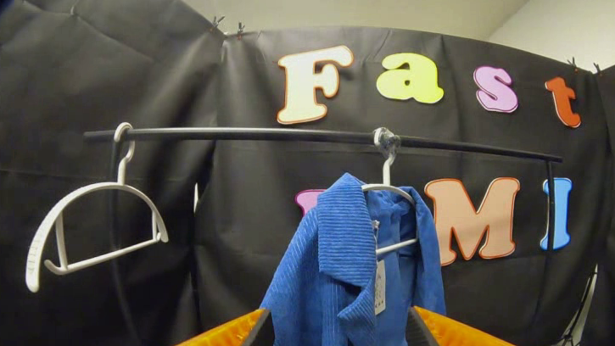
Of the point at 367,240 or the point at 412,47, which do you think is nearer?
the point at 367,240

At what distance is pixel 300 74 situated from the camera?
2.839ft

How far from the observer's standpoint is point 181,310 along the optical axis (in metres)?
0.66

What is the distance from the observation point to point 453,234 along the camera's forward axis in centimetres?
67.5

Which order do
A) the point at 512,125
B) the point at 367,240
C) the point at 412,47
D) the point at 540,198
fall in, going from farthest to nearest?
the point at 412,47
the point at 512,125
the point at 540,198
the point at 367,240

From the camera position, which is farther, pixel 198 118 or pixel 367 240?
pixel 198 118

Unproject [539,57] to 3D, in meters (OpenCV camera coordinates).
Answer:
(1.009, -0.623, 0.766)

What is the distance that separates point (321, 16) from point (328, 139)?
2132mm

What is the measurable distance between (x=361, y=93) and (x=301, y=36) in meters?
0.39

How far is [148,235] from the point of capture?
573 millimetres

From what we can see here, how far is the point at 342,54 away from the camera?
0.85 m

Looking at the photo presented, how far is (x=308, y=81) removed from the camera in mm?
853

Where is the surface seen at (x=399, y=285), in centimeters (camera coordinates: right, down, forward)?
(13.5, 19.2, 35.7)

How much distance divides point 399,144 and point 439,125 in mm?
498

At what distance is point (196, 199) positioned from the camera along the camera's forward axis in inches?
30.86

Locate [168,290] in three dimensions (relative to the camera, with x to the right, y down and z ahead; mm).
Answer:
(-406, 365, 627)

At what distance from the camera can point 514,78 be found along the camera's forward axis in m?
0.77

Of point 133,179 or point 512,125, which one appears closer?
point 133,179

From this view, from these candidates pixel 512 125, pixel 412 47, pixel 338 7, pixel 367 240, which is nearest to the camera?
pixel 367 240

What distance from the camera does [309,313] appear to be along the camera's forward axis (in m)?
0.20

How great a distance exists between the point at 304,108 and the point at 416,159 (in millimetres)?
389

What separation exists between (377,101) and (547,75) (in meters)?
0.81

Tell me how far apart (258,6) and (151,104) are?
1792 mm
